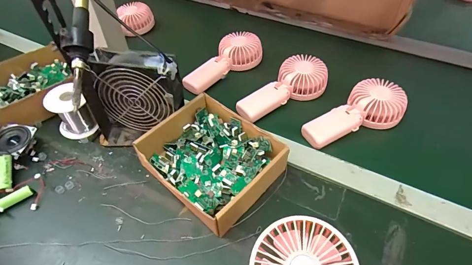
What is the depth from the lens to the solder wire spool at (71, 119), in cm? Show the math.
Opposite edges: (54, 87), (86, 138)
Actual span across the view ≈ 9.6 cm
Span in pixels = √((86 - 54)² + (138 - 87)²) = 60 px
Focal length ≈ 290 px
Depth = focal length × actual span / span in pixels = 290 × 9.6 / 60 = 46.4 cm
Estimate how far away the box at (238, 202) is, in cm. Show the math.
Opposite edges: (169, 115), (258, 199)
Actual span across the view ≈ 17.1 cm
Span in pixels = √((258 - 169)² + (199 - 115)²) = 122 px
Depth = focal length × actual span / span in pixels = 290 × 17.1 / 122 = 40.6 cm
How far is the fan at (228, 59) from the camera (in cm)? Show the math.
Opposite edges: (182, 79), (261, 41)
Actual span across the view ≈ 17.3 cm
Span in pixels = √((261 - 182)² + (79 - 41)²) = 88 px
Depth = focal length × actual span / span in pixels = 290 × 17.3 / 88 = 57.0 cm
